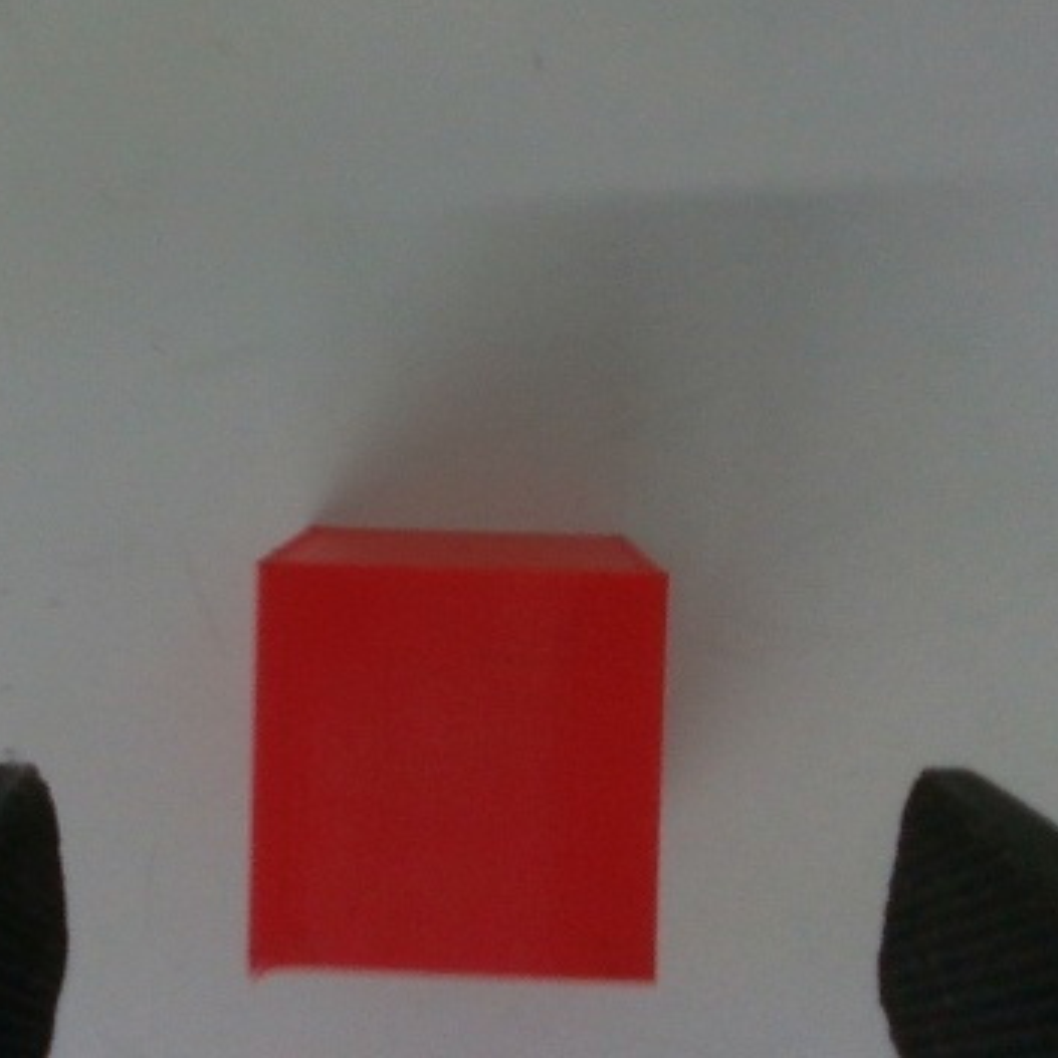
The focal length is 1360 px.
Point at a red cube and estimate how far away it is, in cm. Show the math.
Position in the image: (459, 655)
Endpoints: (258, 749), (658, 759)
Apparent size = sqrt((658 - 258)^2 + (759 - 749)^2) = 400 px
True size: about 4.9 cm
Depth = focal length * true size / apparent size = 1360 * 4.9 / 400 = 16.7 cm
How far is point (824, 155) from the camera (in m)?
0.204
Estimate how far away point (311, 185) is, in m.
0.208
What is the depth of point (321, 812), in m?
0.166
